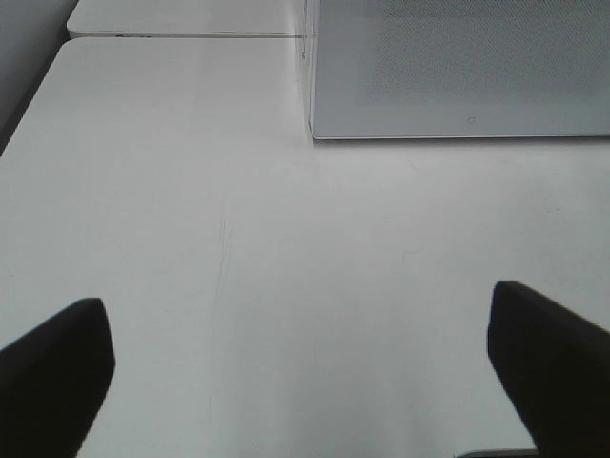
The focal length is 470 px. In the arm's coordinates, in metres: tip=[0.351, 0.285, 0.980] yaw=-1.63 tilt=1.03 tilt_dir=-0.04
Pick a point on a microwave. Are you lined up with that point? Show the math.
Microwave: pixel (396, 69)
Where the gripper would land if lowered vertically: below the picture
Offset right in the picture: about 0.093 m
Offset up in the picture: about 0.346 m
Picture right, in the arm's axes = (cos(yaw), sin(yaw)) = (cos(-1.63), sin(-1.63)) = (-0.059, -0.998)
Picture up, in the arm's axes = (-sin(yaw), cos(yaw)) = (0.998, -0.059)
Move = offset right * picture right + offset up * picture up = 0.093 * (-0.059, -0.998) + 0.346 * (0.998, -0.059) = (0.340, -0.113) m
Target = tip + move = (0.351, 0.285) + (0.340, -0.113) = (0.691, 0.172) m
Distance to move = sqrt(0.340^2 + (-0.113)^2) = 0.358 m
Lined up (within 0.02 m)? 0.358 >= 0.02, so no
